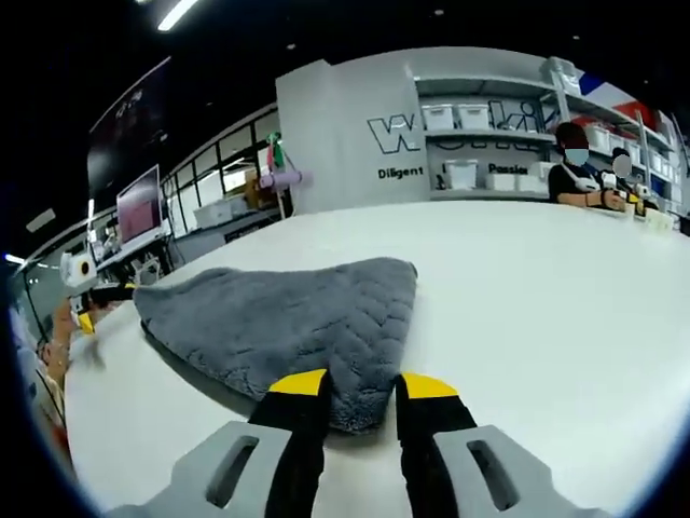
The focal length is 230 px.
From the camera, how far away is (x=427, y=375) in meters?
0.14

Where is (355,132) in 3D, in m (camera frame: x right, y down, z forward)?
(-0.041, -1.620, 2.343)

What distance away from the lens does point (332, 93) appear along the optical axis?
215.3 centimetres

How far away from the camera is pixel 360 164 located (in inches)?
98.30

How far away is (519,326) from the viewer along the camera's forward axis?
0.15m

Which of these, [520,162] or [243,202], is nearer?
[520,162]

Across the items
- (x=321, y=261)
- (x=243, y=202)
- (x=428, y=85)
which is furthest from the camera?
(x=243, y=202)

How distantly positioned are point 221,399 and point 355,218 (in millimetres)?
702

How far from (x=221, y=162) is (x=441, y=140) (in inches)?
162.69

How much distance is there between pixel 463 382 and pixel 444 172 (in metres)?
2.59

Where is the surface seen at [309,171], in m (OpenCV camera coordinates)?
(-0.597, -1.210, 2.573)

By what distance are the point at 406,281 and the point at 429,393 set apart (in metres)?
0.11

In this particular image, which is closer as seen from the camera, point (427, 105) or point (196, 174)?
point (427, 105)

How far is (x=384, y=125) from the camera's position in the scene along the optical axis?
2.25 metres

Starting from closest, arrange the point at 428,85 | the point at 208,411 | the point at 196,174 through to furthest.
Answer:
the point at 208,411, the point at 428,85, the point at 196,174

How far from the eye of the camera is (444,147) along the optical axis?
2141 millimetres

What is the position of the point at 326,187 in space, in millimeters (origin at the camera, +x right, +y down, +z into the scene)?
(-395, -1003, 2632)

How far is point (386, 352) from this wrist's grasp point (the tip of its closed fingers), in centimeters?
1.6

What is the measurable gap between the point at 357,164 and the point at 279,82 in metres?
1.66

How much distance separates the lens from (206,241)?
6.564 ft

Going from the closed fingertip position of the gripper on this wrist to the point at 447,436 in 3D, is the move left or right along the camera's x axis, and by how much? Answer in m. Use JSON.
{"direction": "right", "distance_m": 0.019}

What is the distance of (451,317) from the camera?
189 millimetres

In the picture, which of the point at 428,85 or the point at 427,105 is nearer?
the point at 428,85

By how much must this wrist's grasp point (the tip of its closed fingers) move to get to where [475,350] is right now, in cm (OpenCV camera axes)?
(7.6, 0.4, 1.9)

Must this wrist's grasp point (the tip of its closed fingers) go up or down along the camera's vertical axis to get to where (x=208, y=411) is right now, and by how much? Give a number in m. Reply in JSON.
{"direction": "down", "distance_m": 0.049}

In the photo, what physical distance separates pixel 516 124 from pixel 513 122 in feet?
0.15

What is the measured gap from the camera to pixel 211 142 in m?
3.49
